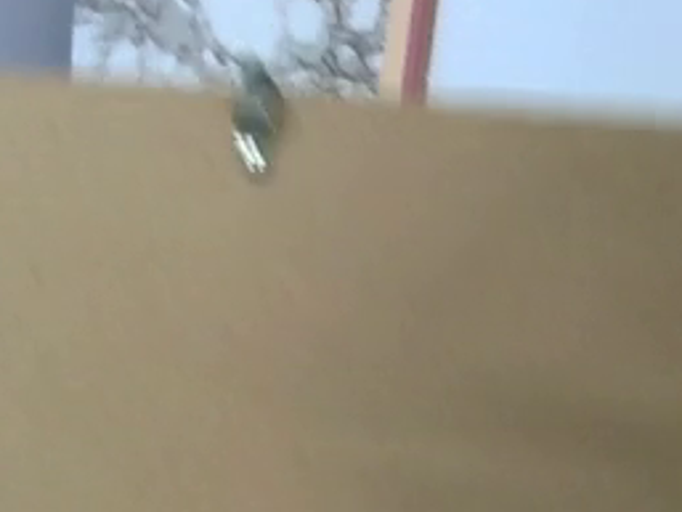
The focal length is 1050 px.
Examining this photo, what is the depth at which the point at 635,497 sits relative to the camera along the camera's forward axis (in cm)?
19.7

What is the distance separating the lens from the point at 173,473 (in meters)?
0.250

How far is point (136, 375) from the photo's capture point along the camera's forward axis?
24.3 cm

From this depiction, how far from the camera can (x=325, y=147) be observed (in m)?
0.202

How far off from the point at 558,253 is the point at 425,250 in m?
0.026

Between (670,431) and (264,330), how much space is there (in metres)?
0.086

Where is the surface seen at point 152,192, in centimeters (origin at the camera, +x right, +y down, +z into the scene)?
(-3.9, -1.2, 22.3)

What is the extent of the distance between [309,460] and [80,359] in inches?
2.39

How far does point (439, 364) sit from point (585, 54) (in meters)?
0.245

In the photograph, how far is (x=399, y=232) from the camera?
0.659ft

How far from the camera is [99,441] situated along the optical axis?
0.842 ft

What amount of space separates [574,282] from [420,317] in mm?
32

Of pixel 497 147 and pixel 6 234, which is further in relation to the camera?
pixel 6 234

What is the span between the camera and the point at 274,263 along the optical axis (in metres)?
0.216

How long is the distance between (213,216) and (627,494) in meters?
0.100

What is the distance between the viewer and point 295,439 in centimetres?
23.0

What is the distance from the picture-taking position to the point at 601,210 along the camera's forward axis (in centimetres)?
18.2

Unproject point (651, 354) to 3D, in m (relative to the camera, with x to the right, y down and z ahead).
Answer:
(0.057, 0.018, 0.186)

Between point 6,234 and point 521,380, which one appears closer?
point 521,380

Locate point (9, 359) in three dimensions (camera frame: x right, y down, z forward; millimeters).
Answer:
(-81, 26, 259)
